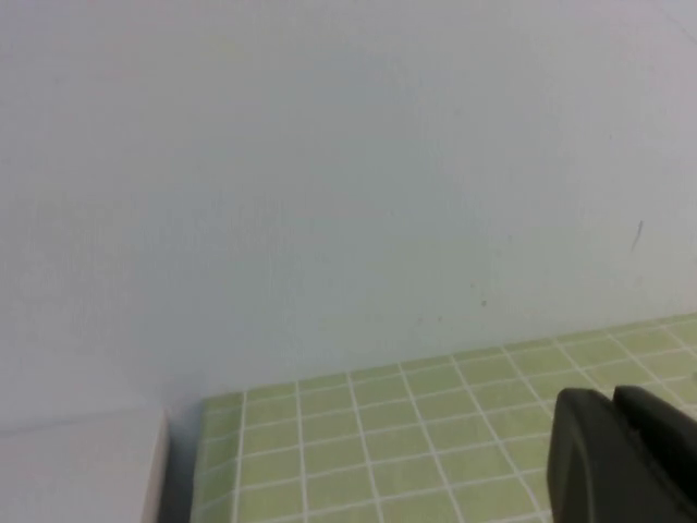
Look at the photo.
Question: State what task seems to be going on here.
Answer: No clear task can be made out, as nothing is being held or handled in view.

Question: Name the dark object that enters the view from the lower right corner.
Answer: Probably part of the gripper

Question: Depth of the wall at pixel <327, 163> from the viewer?
Answer: 56.9 cm

Question: i need the depth for point <137, 417>
Answer: 63.3 cm

Question: In terms of distance to the camera, which is greater: point <344, 174> or point <418, 451>?
Answer: Point <344, 174>

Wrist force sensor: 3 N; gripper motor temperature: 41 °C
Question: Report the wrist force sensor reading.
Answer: The wrist force sensor reads 3 N.

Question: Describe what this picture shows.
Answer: A plain, pale surface with a few small marks rises behind a green area crossed by light grid lines, with a pale block-like shape at the lower left and a dark gripper part at the lower right.

